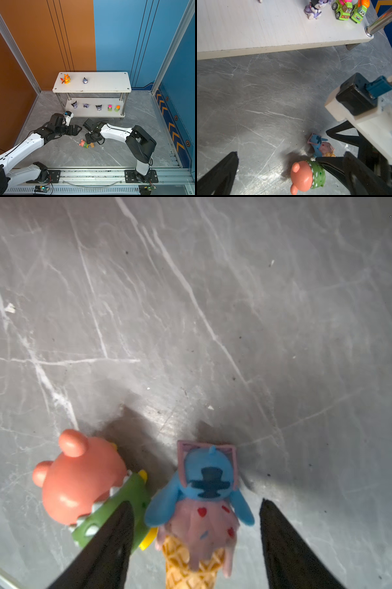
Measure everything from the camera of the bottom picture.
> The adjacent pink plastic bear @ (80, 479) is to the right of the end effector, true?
no
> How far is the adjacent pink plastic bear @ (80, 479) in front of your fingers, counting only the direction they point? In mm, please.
approximately 11 millimetres
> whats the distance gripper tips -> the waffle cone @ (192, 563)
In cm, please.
approximately 1.9 centimetres
